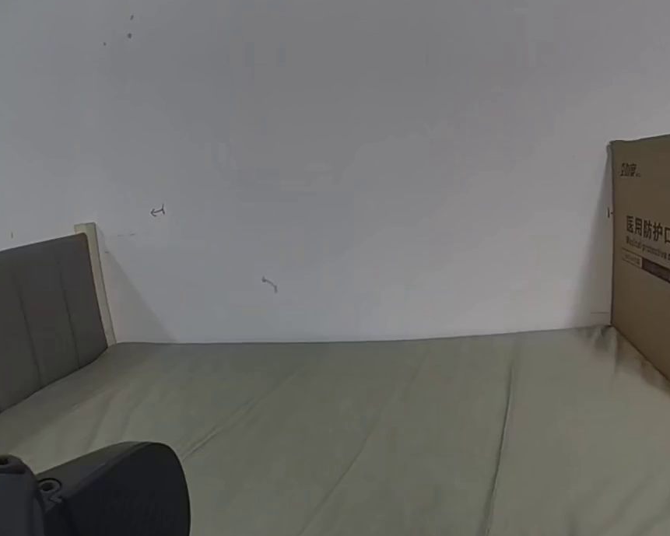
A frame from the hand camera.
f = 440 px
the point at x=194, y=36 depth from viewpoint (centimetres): 112.0
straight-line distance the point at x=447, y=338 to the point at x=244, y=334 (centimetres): 57.2
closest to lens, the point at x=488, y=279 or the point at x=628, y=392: point at x=628, y=392
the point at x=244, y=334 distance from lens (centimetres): 126.1
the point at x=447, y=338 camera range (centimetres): 109.5
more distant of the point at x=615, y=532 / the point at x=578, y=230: point at x=578, y=230
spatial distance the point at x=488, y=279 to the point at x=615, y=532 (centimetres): 76.1
